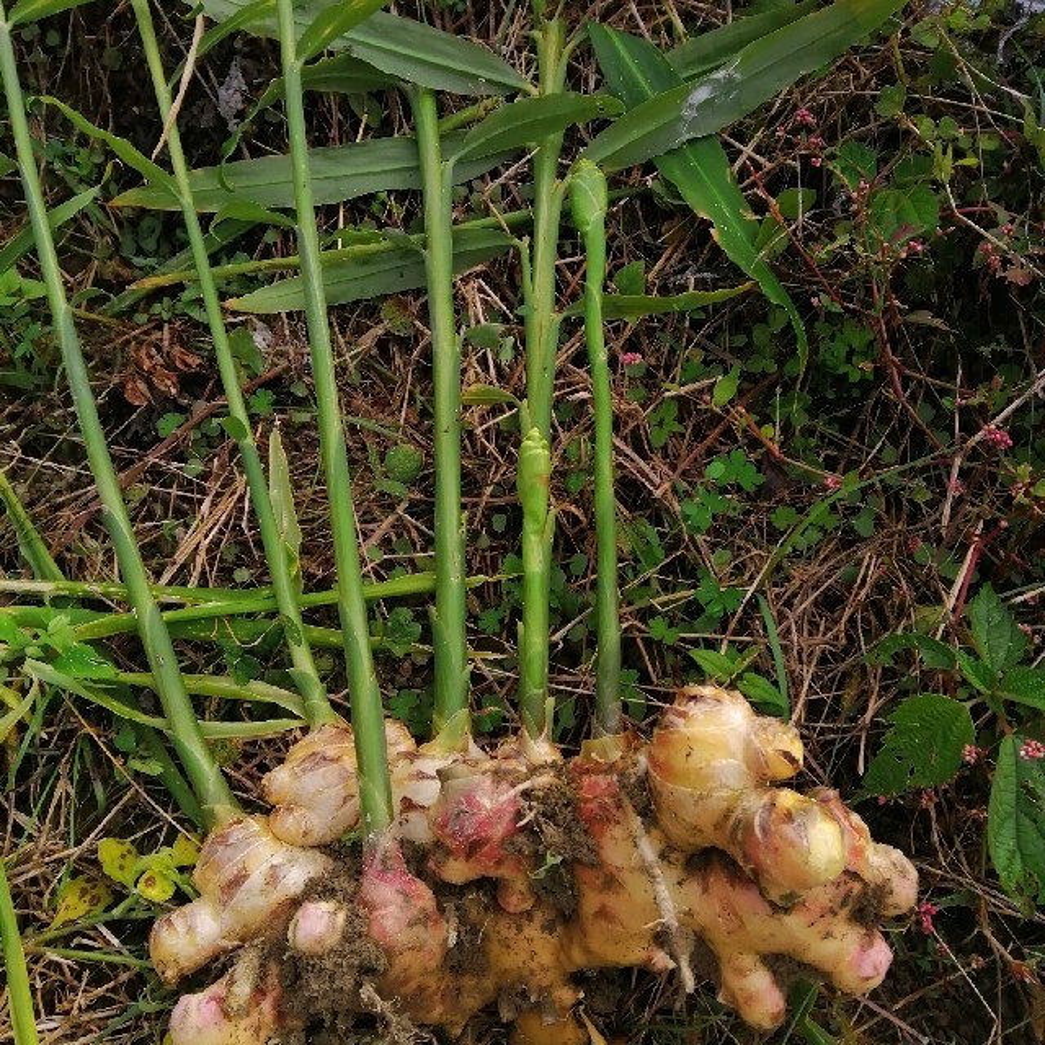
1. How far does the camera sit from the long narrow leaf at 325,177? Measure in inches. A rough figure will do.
23
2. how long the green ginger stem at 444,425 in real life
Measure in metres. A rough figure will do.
0.23
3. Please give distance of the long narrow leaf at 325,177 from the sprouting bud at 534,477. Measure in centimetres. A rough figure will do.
15
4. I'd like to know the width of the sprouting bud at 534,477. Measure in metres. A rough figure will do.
0.01
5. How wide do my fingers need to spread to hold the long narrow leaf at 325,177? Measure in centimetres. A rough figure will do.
2
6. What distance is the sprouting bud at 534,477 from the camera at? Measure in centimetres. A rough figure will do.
53
